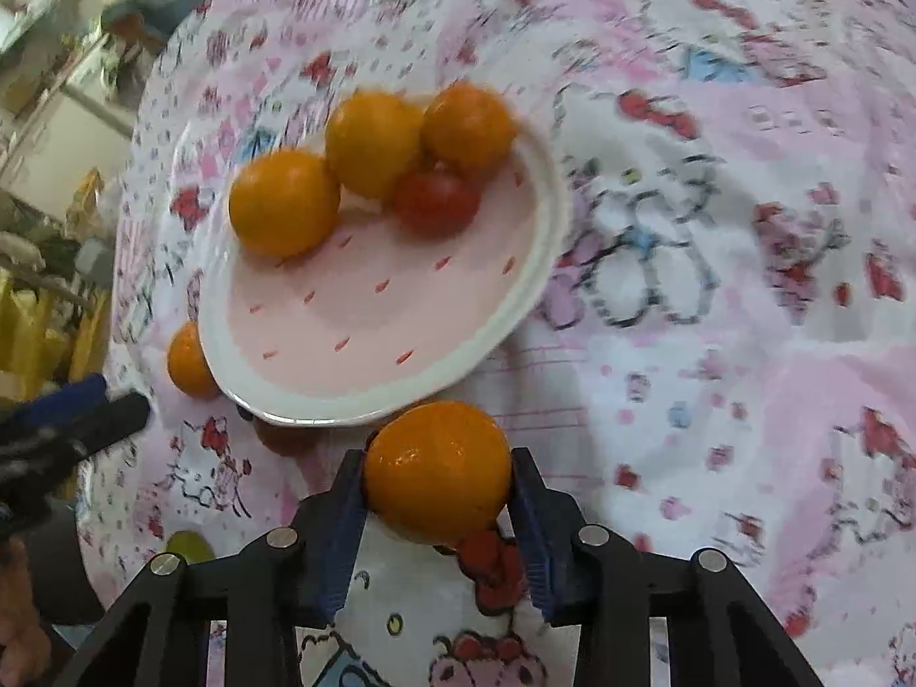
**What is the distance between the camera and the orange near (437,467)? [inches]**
about 3.9 in

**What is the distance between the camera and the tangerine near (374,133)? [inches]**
about 6.7 in

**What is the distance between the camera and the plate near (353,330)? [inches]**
about 7.5 in

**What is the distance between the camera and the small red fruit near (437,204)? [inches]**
about 6.9 in

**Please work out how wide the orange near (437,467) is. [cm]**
about 3.9 cm

